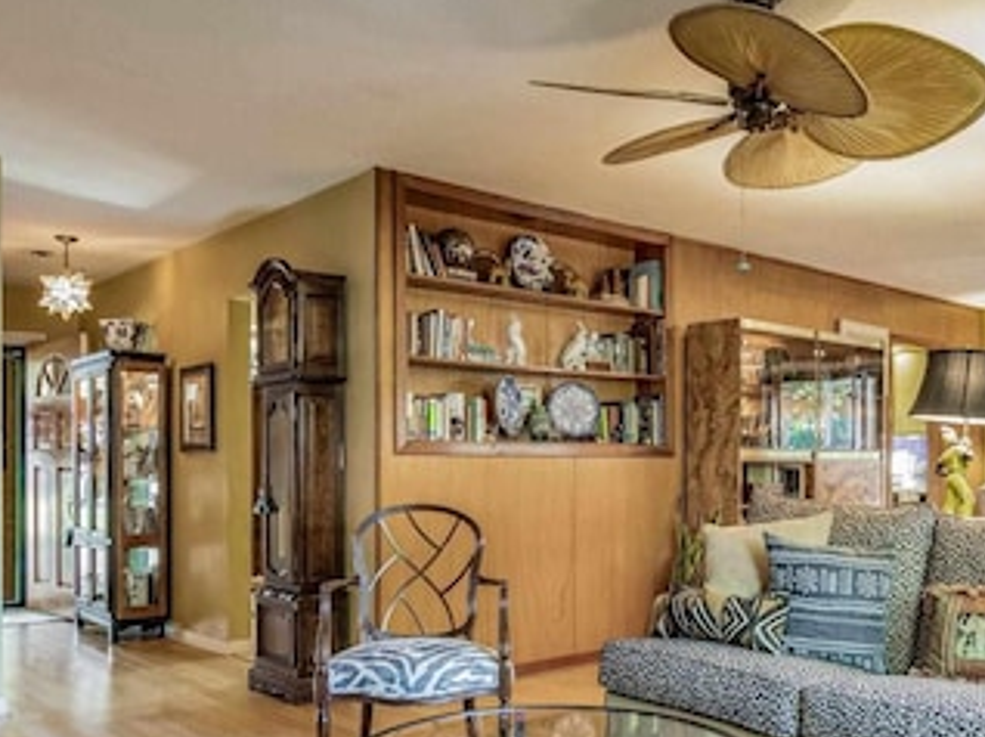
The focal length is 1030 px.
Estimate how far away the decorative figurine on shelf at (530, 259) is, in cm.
519.9
